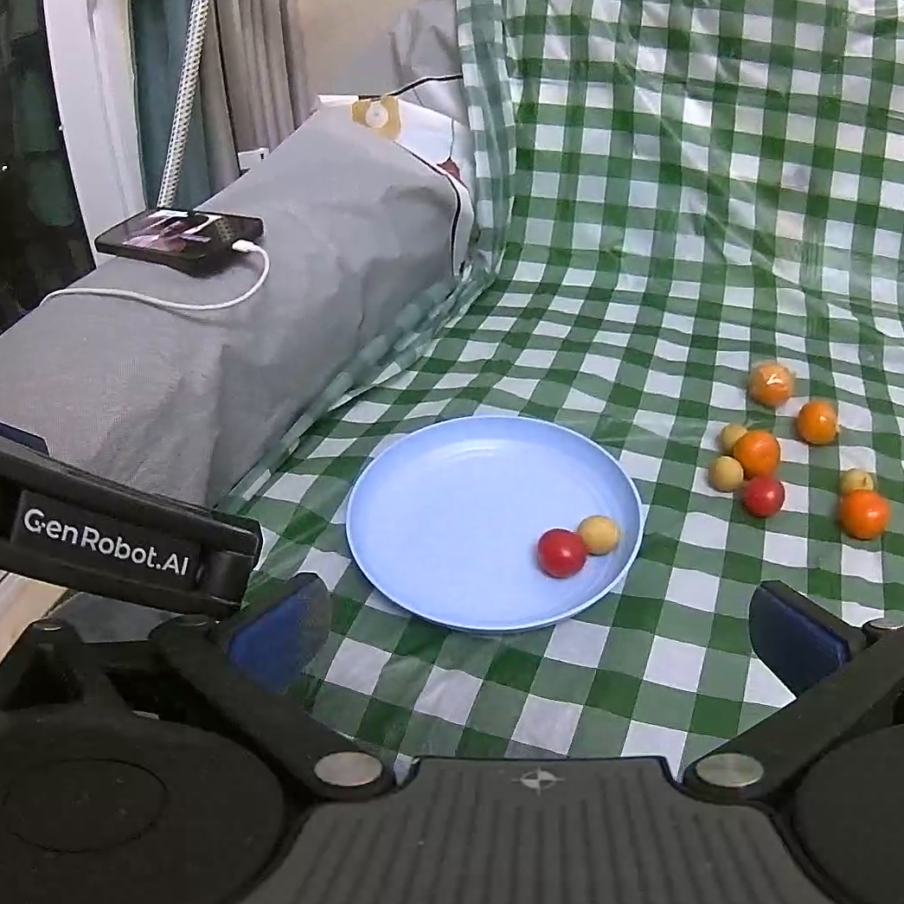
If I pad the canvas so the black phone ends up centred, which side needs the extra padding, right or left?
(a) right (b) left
b
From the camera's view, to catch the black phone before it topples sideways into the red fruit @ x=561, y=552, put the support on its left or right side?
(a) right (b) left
a
